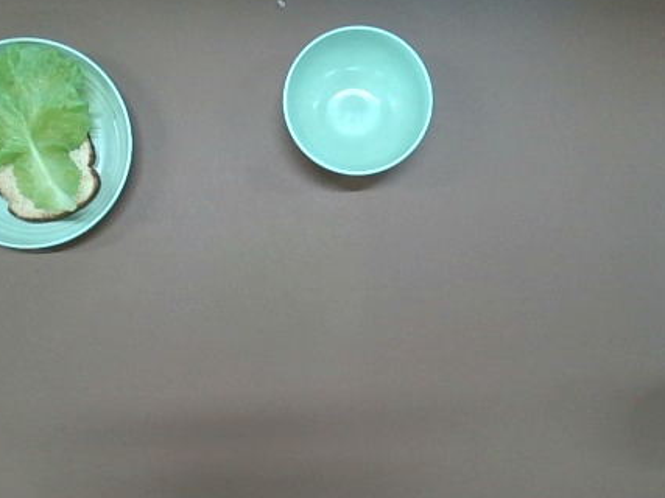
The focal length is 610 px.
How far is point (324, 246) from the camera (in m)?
0.60
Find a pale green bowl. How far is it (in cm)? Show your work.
Pixel: (357, 92)
Edge pixels: (305, 47), (410, 152)
Span in the image = √((410 - 305)² + (152 - 47)²) = 148 px
Physical span ≈ 13.5 cm
Distance from the camera = focal length · physical span / span in the image = 610 · 13.5 / 148 = 55.6 cm
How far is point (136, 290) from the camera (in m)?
0.60
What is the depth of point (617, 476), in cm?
61.3
